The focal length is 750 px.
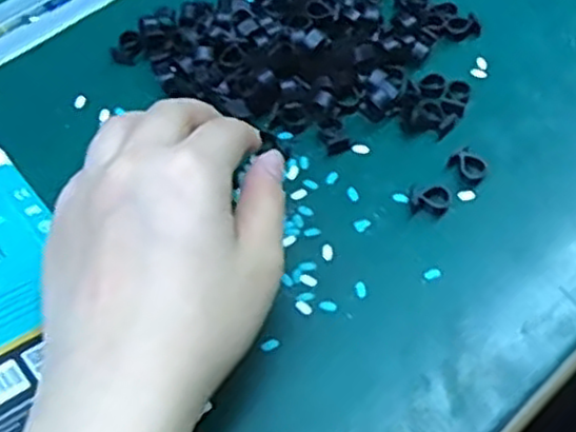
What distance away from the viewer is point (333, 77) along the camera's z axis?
1.201 feet

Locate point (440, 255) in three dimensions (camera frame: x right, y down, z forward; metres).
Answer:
(0.067, 0.017, 0.329)

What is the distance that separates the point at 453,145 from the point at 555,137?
51mm

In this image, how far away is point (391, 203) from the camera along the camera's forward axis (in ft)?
1.126

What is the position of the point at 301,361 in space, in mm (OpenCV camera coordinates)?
(6, 59, 308)

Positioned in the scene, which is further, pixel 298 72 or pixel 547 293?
pixel 298 72

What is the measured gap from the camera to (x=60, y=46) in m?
0.400

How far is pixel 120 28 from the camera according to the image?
401mm

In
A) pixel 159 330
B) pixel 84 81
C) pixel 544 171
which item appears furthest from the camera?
pixel 84 81

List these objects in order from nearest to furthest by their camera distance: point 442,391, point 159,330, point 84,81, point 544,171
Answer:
1. point 159,330
2. point 442,391
3. point 544,171
4. point 84,81

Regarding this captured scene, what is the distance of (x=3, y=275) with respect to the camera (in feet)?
1.047

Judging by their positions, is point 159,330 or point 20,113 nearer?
point 159,330

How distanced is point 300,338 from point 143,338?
3.50 inches

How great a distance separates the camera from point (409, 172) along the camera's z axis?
0.351m

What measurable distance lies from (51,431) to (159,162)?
0.091 metres

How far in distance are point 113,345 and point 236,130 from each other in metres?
0.099

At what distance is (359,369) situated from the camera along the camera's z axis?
1.001ft

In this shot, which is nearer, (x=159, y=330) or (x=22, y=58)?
(x=159, y=330)

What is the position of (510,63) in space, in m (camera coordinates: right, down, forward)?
(0.115, -0.079, 0.383)

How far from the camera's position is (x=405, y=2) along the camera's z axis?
0.405 metres

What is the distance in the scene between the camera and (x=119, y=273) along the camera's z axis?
250 millimetres

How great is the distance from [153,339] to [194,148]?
69mm

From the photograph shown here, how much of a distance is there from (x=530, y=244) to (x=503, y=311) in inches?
1.38
